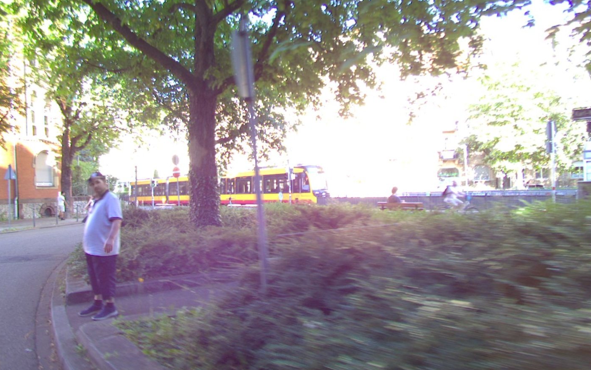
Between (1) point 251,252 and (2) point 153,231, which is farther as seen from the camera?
(2) point 153,231

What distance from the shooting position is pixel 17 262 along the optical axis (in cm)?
968

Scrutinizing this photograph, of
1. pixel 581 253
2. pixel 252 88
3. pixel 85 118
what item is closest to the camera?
pixel 581 253

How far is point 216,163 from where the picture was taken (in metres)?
10.2

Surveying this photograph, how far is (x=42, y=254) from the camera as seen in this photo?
11.0 meters

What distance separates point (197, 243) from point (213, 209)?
3.20 meters

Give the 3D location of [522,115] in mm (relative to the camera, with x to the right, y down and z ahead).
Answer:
(18991, -5671, 36576)

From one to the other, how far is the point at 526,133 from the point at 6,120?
37.9 m

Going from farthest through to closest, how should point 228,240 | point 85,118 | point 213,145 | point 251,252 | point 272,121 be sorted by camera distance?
point 85,118 > point 272,121 > point 213,145 > point 228,240 > point 251,252

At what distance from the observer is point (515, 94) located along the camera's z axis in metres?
37.0

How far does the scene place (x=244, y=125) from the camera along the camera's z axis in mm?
19575

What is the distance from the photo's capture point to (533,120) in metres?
37.2

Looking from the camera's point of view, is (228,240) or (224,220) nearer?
(228,240)

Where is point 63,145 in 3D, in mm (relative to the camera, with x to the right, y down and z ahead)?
(-16793, -2784, 29584)

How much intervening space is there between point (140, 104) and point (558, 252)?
18939mm

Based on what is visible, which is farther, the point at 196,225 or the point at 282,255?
the point at 196,225

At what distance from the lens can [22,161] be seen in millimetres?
26367

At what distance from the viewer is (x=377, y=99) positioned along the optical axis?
27.8 ft

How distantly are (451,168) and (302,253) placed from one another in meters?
52.3

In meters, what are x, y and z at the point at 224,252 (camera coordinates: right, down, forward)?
(-1.18, 1.09, 6.93)

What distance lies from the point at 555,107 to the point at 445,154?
55.5 ft

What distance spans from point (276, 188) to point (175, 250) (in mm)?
28693

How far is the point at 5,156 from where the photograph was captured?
83.0ft
